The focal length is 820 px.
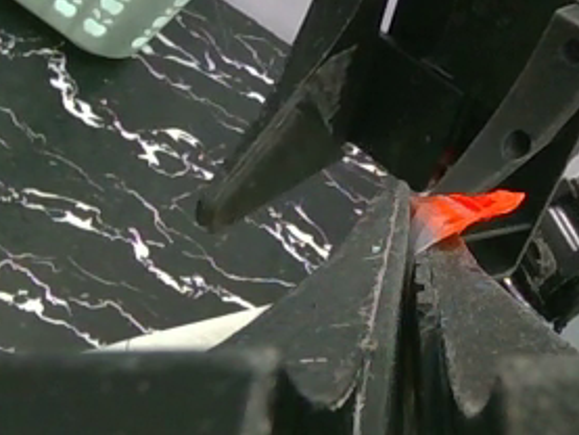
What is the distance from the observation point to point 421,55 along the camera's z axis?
0.942 feet

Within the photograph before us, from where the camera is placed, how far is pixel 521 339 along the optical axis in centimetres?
8.2

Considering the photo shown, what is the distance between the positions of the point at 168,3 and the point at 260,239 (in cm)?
16.9

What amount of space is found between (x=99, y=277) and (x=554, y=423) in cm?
45.0

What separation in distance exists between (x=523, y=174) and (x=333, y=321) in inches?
7.27

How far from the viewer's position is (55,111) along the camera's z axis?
52.4cm

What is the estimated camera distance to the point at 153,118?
58.1cm

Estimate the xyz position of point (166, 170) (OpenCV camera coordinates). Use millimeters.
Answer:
(-79, -32, 555)

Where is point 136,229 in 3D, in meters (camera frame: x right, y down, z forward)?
(-0.088, 0.005, 0.507)

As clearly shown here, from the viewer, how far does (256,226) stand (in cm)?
57.7

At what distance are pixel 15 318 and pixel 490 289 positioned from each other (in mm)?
359

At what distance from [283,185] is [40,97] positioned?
0.282m

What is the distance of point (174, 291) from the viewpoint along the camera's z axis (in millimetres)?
496

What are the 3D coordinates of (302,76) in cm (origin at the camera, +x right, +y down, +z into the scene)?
(0.4, -4.7, 27.1)

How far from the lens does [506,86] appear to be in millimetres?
265

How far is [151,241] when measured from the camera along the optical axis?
508 millimetres

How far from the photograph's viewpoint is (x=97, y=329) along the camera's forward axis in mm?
447
